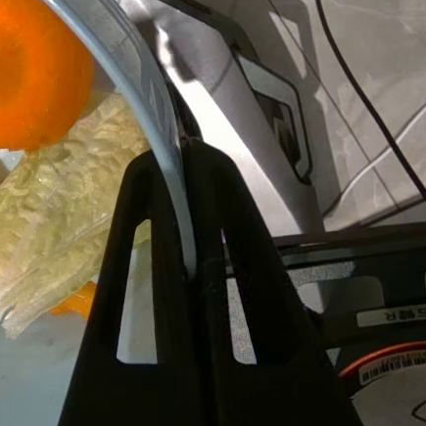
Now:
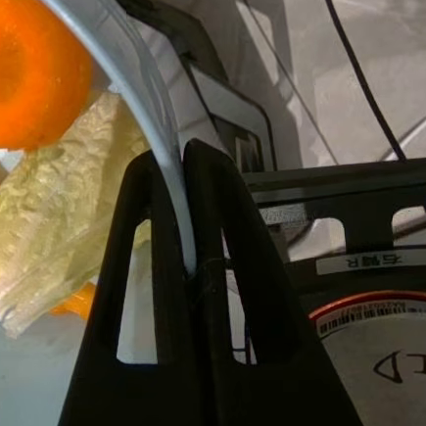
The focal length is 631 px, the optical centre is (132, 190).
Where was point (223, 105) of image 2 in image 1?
[264, 83]
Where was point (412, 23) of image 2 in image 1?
[412, 24]
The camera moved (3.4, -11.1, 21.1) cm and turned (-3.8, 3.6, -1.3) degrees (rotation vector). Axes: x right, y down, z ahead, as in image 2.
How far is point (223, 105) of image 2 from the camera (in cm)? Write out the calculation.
Same point in image 1: (264, 83)
Lens distortion: small
Without the rotation = (264, 83) rotated by (3.8, -3.6, 1.3) degrees = (227, 43)
Disparity in y = 43 - 105 = -62 px
Pixels from centre = 43 - 190 = -147 px
Depth = (focal length * move down - pixels from centre * move ahead) / disparity = (631 * (-11.1) - (-147) * 21.1) / (-62) = (-7004.1 - (-3101.7)) / (-62) = -3902.4 / (-62) = 62.9 cm
